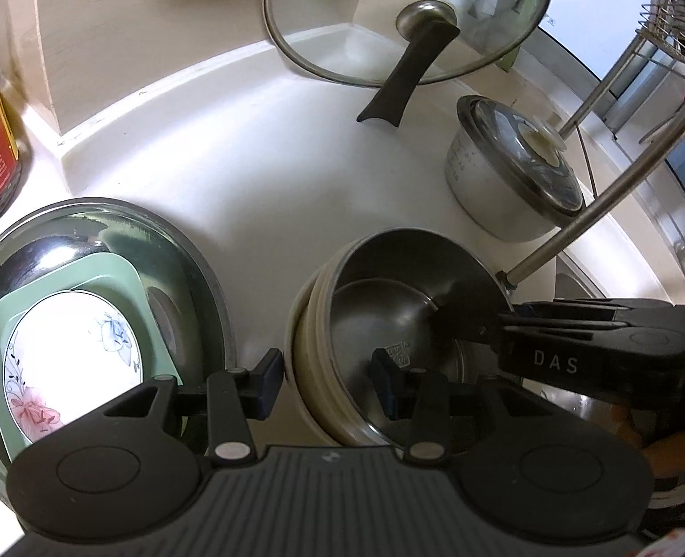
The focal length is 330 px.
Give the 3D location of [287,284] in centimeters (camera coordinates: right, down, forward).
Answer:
(-4.1, 0.4, 24.3)

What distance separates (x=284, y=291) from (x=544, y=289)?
12.25 inches

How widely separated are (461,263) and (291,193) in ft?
0.551

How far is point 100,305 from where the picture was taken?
16.5 cm

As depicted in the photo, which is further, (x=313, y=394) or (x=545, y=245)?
(x=545, y=245)

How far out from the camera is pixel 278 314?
230 mm

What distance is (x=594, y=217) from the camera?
21.2 cm

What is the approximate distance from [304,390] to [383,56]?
516mm

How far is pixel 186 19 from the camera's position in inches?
7.59

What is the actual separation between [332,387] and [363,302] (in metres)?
0.074

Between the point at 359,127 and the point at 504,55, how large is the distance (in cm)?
25.9

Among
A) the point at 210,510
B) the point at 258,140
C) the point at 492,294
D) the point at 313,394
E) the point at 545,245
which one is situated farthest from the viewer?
the point at 258,140

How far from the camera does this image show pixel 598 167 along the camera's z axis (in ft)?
1.337

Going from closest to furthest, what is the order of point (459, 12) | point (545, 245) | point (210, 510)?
point (210, 510) < point (545, 245) < point (459, 12)

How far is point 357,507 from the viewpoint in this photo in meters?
0.046

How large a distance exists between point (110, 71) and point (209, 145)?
0.413 ft

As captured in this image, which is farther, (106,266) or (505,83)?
(505,83)

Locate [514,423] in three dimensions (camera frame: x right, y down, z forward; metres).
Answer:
(0.040, 0.034, 0.065)

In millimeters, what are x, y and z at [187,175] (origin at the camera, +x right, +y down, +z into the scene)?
(-133, -89, 256)

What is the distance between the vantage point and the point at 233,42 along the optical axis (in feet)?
0.878

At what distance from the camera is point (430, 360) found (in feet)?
0.605

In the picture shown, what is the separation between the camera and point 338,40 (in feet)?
1.382

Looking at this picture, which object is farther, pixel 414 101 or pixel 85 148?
pixel 414 101
